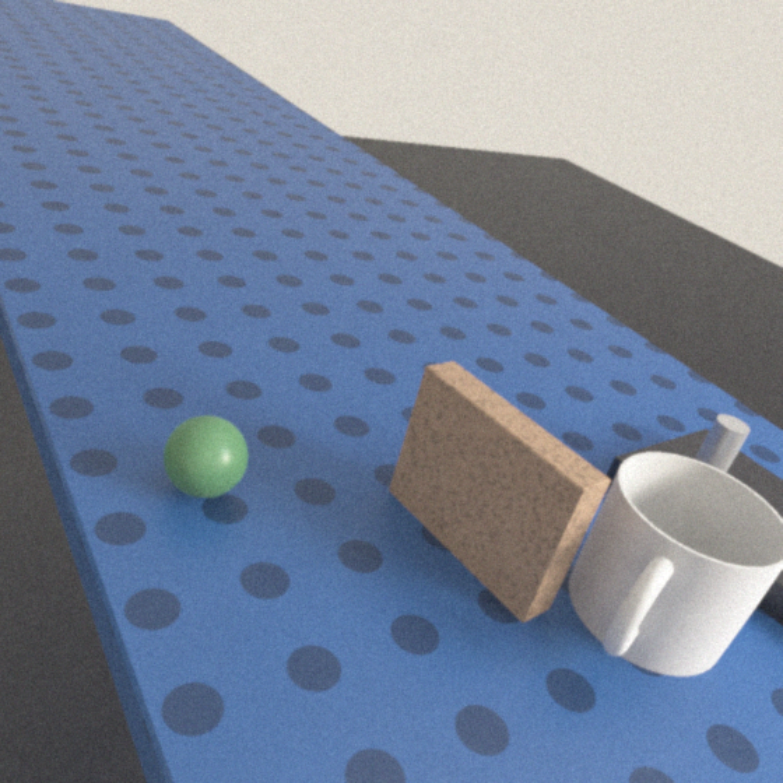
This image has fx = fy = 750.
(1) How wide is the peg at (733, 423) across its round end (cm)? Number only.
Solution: 2
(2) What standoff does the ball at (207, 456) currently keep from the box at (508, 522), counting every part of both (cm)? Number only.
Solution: 8
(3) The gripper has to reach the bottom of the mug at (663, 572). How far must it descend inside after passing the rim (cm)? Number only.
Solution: 7
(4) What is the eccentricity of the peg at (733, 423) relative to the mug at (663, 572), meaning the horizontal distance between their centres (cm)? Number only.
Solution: 12
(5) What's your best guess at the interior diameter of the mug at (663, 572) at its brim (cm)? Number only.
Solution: 8
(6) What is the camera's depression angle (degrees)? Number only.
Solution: 30
